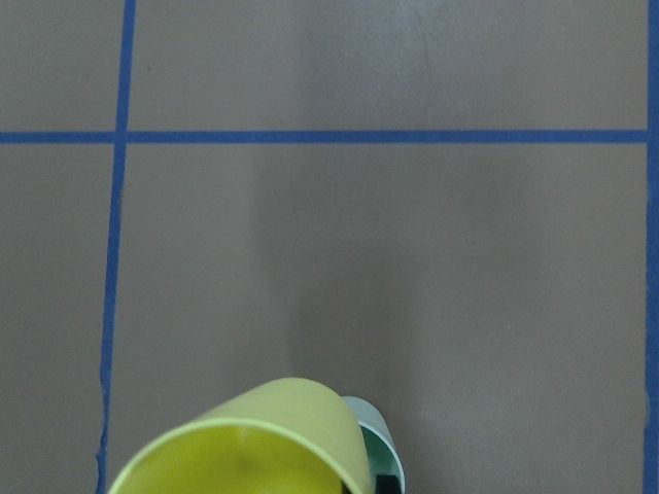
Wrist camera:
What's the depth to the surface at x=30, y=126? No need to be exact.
37 centimeters

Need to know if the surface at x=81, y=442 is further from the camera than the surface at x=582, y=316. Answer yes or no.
yes

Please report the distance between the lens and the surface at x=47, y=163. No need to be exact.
36 centimeters

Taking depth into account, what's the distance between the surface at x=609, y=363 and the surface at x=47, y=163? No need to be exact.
43 centimeters

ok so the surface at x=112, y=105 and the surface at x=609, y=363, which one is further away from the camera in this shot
the surface at x=112, y=105

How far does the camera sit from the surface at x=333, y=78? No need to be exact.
33 centimeters

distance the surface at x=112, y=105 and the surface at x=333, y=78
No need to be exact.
17 centimeters

